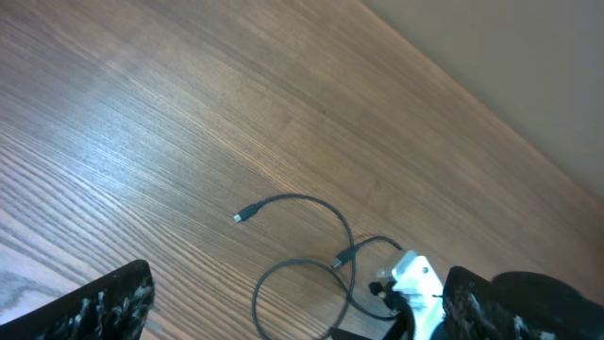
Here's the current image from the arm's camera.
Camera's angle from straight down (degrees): 24
